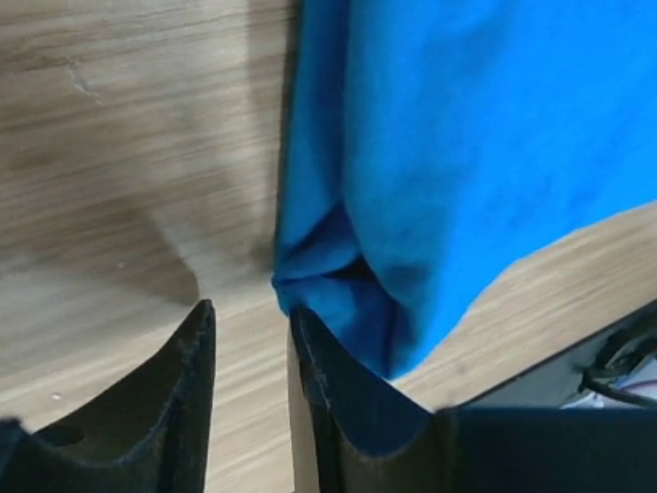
1. Along the viewing direction, how far away is the point at column 313, row 118 in centimeters? A rough figure will do.
12 centimeters
2. How far from the camera would you say the point at column 166, row 440 is in centimeters? A rough figure will do.
7 centimeters
3. What is the distance between the camera and the point at column 322, row 376 in centimeters? A rough figure will do.
10 centimeters
4. depth of the point at column 187, row 140
In centimeters, please. A rough figure will do.
11 centimeters
5. What distance is the point at column 350, row 131 from the camera at in centimeters? A rough figure will do.
12 centimeters
6. What's the spatial distance between the point at column 187, row 140 and the point at column 350, row 131 in centimeters? A rough figure will do.
3 centimeters
7. Camera distance of the point at column 211, row 347 in centimeters? A rough figure will do.
13 centimeters
